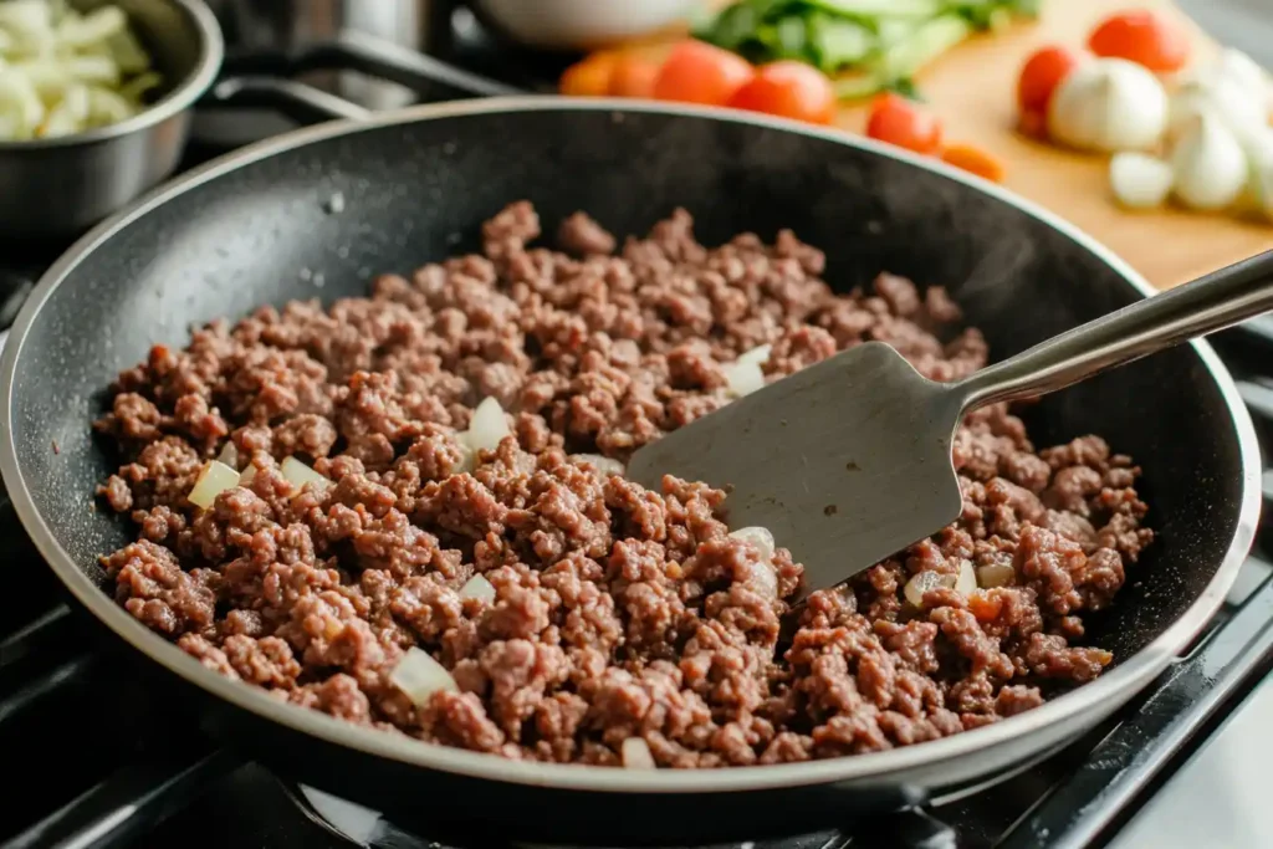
For the red tomato at x=788, y=92 and the spatula blade, whose distance to the camera is larger?

red tomato

Which one is deeper in the image, the surface at x=454, y=511 or the surface at x=381, y=262?

surface at x=381, y=262

Please estimate how far the spatula blade at x=827, y=460 lies from the red tomato at x=788, y=92. In cm, please. A rough figure will do. Number only.

20

Find the depth of the surface at x=878, y=573. In cm, please. A rough figure will do. Number only.

46

Compute the depth of the surface at x=839, y=710 in camera coordinates. In cm, please. A rough figure will do. Number only.

43

The surface at x=381, y=262 and the surface at x=454, y=511: distance (cm)? A rough figure will do. Number only.

12

The surface at x=878, y=573 from the surface at x=839, y=710, distance (cm)? A rough figure will do. Number only.

5

